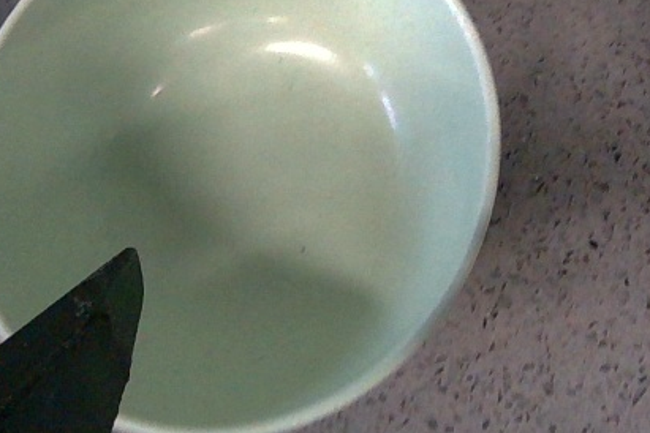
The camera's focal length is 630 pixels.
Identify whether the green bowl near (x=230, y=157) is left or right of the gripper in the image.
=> left
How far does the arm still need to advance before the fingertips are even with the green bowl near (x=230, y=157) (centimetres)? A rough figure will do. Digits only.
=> 9
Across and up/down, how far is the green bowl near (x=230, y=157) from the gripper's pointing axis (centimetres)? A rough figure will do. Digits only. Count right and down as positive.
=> -4, 4
